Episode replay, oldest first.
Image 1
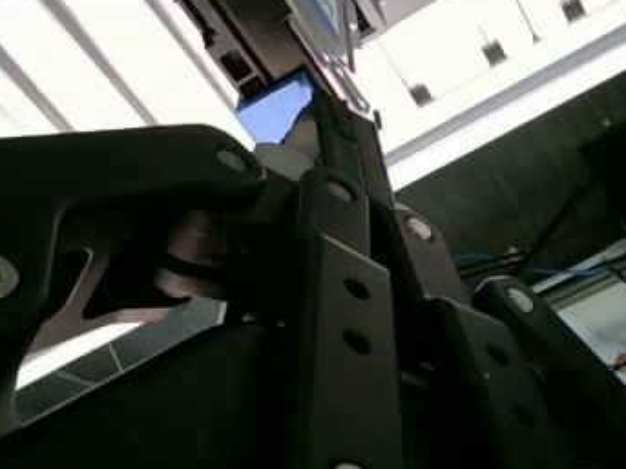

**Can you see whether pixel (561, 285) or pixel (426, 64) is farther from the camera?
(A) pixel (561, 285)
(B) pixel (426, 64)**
(A) pixel (561, 285)

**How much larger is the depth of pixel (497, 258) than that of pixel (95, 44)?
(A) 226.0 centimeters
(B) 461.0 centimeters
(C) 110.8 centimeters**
(C) 110.8 centimeters

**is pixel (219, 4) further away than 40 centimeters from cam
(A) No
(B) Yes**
(A) No

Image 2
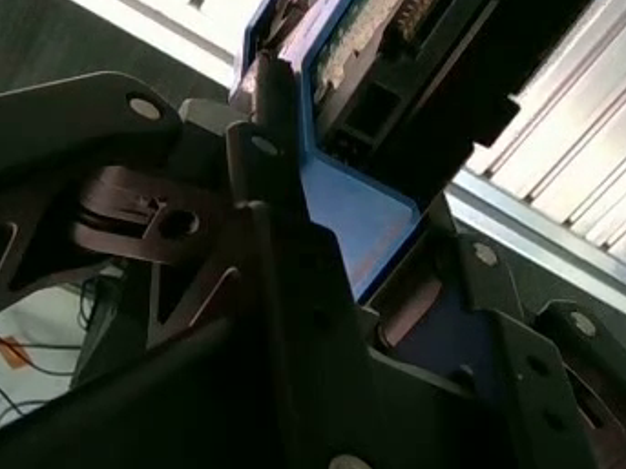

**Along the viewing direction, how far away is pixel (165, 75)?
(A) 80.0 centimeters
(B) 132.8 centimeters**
(B) 132.8 centimeters

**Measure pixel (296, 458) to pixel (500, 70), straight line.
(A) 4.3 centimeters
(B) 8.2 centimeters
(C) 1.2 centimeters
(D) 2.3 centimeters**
(B) 8.2 centimeters

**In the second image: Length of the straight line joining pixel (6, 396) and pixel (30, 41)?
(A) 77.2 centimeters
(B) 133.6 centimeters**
(A) 77.2 centimeters

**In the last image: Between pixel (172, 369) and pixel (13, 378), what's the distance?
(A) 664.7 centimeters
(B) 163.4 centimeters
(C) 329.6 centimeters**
(B) 163.4 centimeters

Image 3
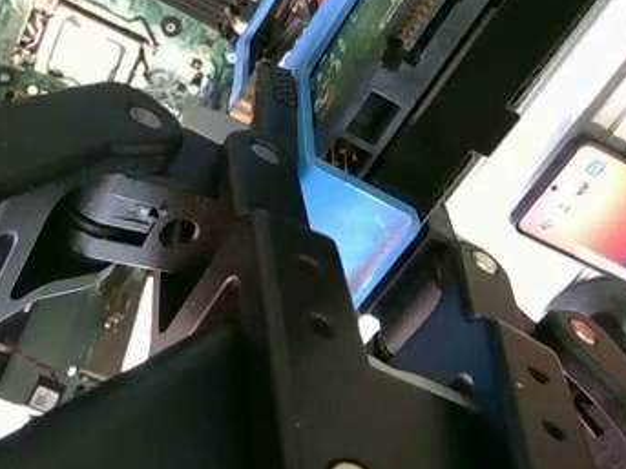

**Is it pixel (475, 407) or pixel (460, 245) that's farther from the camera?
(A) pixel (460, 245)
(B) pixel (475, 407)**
(A) pixel (460, 245)

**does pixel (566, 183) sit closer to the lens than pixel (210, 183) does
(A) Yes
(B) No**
(B) No

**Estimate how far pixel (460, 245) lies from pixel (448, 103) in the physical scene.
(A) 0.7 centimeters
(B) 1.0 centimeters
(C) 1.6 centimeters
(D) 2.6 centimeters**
(D) 2.6 centimeters

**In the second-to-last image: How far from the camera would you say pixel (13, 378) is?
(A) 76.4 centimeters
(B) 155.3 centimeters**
(B) 155.3 centimeters

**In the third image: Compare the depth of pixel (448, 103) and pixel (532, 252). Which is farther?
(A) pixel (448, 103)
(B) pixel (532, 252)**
(B) pixel (532, 252)

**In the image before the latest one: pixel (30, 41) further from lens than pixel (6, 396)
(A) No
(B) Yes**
(A) No

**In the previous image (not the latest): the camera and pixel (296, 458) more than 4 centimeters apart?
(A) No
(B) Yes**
(B) Yes

